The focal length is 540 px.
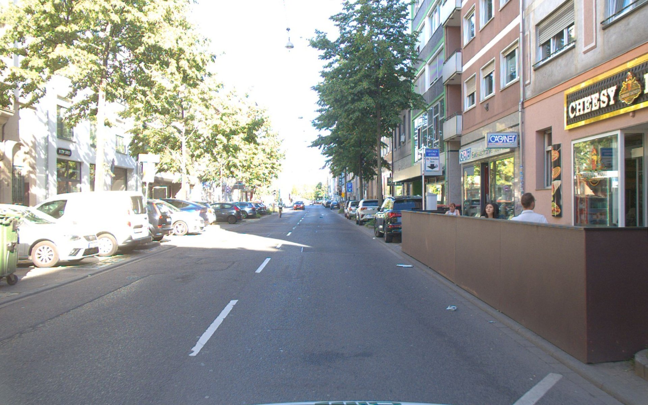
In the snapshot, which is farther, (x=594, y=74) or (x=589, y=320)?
(x=594, y=74)

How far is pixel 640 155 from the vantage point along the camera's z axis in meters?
12.9

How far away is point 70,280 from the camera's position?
11.0m

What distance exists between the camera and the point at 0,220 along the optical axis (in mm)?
9716

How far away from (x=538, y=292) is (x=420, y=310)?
179 centimetres

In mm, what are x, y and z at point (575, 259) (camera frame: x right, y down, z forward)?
(2485, 574, 5500)

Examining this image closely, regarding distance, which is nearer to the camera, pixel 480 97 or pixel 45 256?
pixel 45 256

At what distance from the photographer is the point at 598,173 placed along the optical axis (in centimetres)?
1343

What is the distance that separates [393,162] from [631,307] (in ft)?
142

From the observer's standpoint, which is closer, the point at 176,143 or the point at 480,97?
the point at 480,97

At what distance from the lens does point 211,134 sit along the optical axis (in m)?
29.4

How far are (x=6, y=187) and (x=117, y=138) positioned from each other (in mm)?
13153

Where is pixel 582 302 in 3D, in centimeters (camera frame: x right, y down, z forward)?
(251, 98, 542)

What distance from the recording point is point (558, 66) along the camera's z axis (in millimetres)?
15684

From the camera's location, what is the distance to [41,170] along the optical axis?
24308mm

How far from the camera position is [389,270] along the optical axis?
12.1 m

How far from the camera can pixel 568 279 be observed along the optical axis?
5.67 metres

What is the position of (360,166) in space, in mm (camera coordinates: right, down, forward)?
(2480, -2421, 43023)

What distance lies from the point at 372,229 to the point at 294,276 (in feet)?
55.6

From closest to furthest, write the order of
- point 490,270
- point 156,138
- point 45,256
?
point 490,270
point 45,256
point 156,138

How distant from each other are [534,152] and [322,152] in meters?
24.4

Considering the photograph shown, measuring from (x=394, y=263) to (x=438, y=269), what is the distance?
173cm

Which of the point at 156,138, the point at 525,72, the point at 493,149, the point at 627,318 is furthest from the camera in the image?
the point at 156,138
